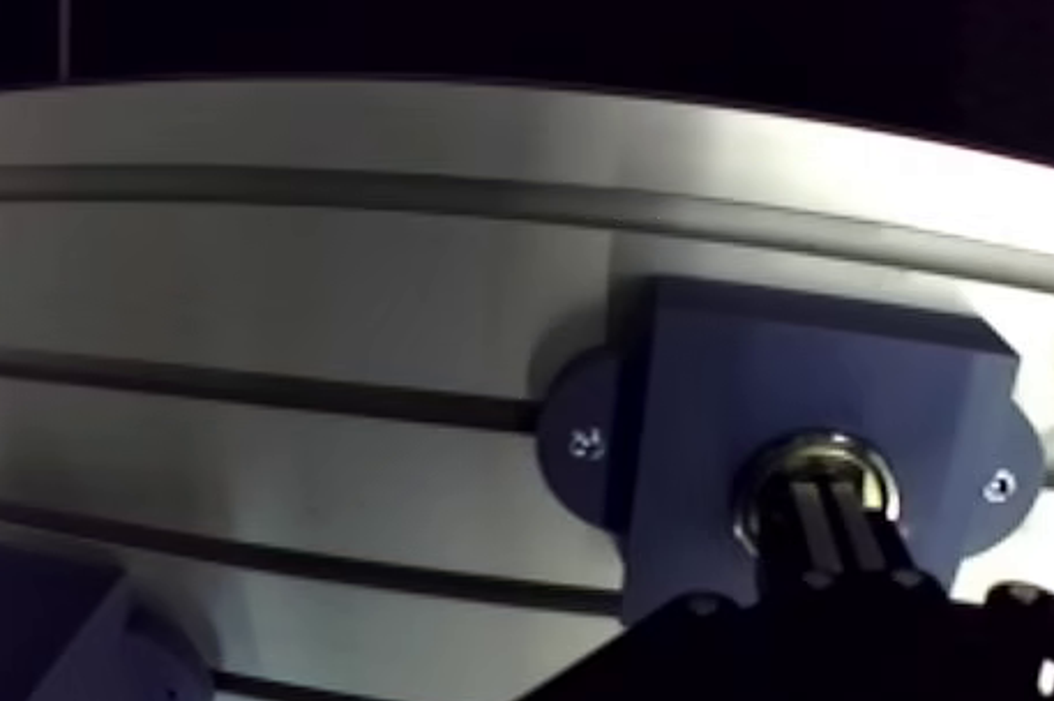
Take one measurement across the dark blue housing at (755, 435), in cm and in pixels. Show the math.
True span ≈ 10.4 cm
Endpoints: (539, 461), (1018, 405)
Span in the image = √((1018 − 539)² + (461 − 405)²) = 482 px
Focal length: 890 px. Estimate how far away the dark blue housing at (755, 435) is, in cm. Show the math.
Depth = focal length × true span ÷ span in the image = 890 × 10.4 ÷ 482 = 19.2 cm
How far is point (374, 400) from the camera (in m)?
0.204
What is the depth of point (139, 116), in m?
0.169
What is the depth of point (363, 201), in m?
0.184
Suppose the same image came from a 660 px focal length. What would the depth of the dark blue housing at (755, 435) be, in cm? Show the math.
Depth = focal length × true span ÷ span in the image = 660 × 10.4 ÷ 482 = 14.2 cm
